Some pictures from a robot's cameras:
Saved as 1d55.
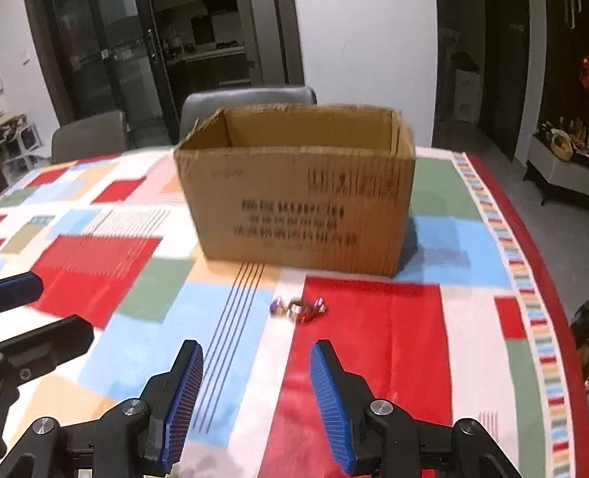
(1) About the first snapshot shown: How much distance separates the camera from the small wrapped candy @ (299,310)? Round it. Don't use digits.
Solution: Thirty centimetres.
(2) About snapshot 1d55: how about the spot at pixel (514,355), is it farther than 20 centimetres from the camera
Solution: Yes.
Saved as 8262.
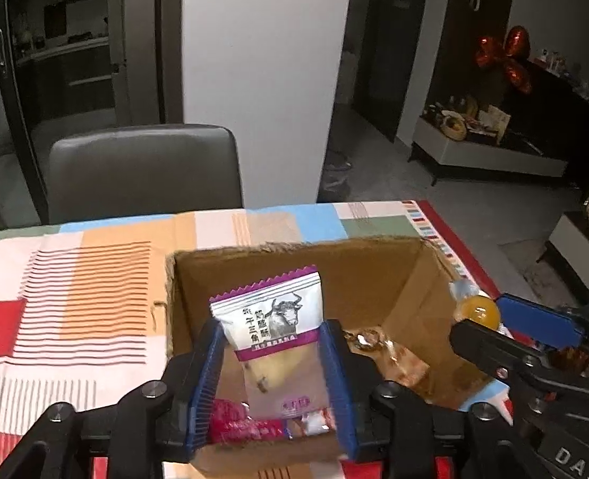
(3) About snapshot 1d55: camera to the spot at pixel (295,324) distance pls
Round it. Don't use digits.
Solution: Thirty centimetres.
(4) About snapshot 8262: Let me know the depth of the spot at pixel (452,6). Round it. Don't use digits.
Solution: One hundred sixty-five centimetres.
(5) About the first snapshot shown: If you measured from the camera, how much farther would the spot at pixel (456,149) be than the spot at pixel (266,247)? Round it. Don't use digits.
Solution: Two hundred four centimetres.
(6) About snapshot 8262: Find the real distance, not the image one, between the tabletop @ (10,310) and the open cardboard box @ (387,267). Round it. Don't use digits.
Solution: Forty-eight centimetres.
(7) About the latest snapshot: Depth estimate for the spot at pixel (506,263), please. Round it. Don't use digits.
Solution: One hundred sixty-seven centimetres.
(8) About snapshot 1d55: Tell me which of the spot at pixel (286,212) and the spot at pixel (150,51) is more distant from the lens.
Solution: The spot at pixel (150,51).
